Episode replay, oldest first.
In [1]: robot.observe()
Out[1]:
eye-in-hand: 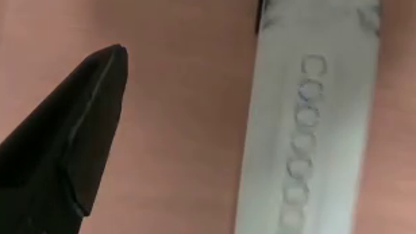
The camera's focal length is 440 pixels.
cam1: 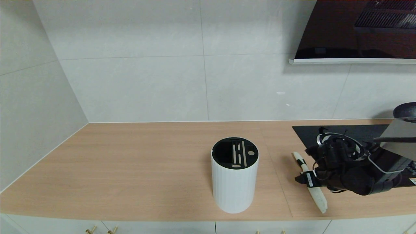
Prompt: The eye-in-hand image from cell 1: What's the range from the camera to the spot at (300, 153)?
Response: It's roughly 15.2 centimeters from the lens.

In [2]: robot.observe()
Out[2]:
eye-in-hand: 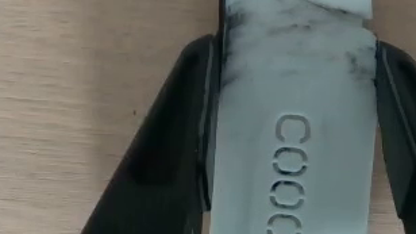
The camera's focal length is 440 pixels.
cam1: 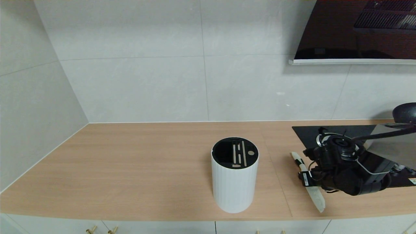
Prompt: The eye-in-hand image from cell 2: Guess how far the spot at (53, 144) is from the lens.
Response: It's 13.5 centimeters away.

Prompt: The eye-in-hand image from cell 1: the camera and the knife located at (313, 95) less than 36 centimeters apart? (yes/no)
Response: Yes.

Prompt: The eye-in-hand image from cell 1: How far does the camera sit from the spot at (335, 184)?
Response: 15.4 centimeters, roughly.

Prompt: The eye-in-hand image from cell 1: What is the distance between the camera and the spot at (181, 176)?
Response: Estimated at 16.9 centimeters.

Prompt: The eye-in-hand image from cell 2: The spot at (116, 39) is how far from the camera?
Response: The spot at (116, 39) sits about 13.0 centimeters away.

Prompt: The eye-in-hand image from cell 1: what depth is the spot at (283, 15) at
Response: The spot at (283, 15) sits about 14.9 centimeters away.

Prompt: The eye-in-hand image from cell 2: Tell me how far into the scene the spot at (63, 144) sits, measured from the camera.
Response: Around 13.5 centimeters.

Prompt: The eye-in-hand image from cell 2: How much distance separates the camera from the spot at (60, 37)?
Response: 13.1 centimeters or so.

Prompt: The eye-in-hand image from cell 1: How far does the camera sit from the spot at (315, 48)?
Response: Somewhere near 14.8 centimeters.

